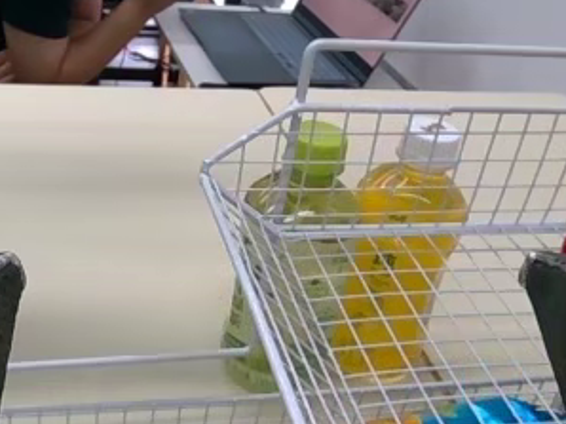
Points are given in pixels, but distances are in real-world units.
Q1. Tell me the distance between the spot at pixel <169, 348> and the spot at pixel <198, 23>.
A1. 37.7 inches

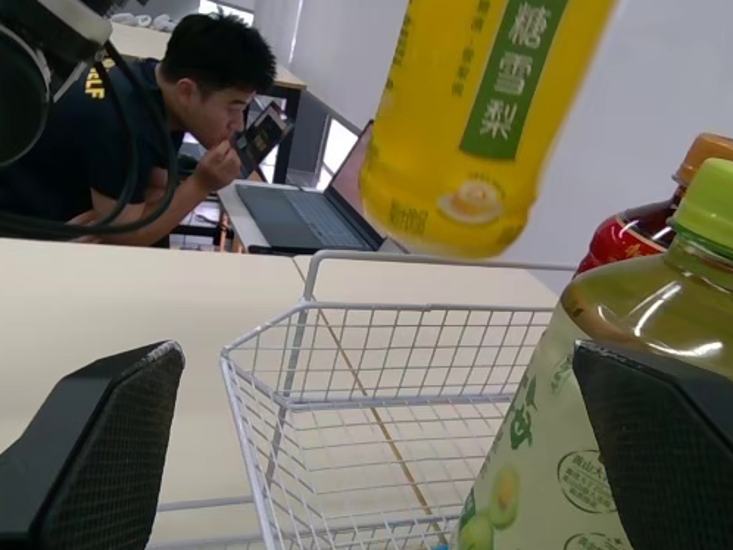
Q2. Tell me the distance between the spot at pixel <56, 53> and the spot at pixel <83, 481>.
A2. 10.0 inches

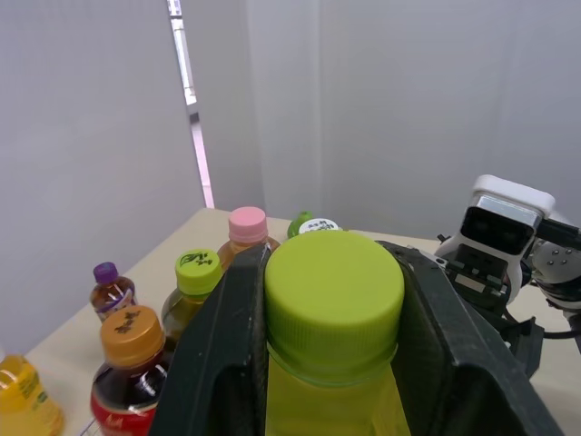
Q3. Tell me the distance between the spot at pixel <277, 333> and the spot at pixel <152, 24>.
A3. 35.3 inches

